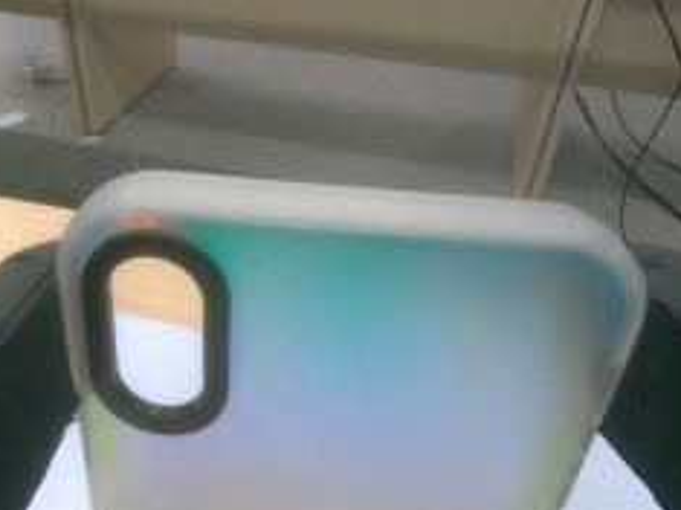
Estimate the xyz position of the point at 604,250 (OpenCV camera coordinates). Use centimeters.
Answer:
(2.9, -0.1, 7.4)

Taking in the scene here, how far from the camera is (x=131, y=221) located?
6.9 cm

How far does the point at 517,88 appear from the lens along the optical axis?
222.4cm

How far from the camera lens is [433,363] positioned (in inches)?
3.13

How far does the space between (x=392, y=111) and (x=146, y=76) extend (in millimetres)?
781

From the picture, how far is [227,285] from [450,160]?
1.769 meters

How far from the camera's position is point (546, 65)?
56.93 inches

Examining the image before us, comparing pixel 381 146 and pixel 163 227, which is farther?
pixel 381 146

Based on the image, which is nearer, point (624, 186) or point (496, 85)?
point (624, 186)

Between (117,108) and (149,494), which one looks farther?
(117,108)

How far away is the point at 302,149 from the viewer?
5.775 ft

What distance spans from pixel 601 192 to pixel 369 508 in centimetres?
175.7

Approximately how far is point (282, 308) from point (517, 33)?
146.9 cm

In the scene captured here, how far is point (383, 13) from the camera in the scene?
4.620 ft

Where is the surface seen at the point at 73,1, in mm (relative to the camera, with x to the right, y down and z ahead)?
(-657, -626, 1461)

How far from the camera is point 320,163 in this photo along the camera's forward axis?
1.705 metres

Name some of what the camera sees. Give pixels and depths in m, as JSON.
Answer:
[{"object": "translucent phone case", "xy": [378, 404], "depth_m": 0.083}]

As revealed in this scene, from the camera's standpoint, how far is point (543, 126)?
1522mm
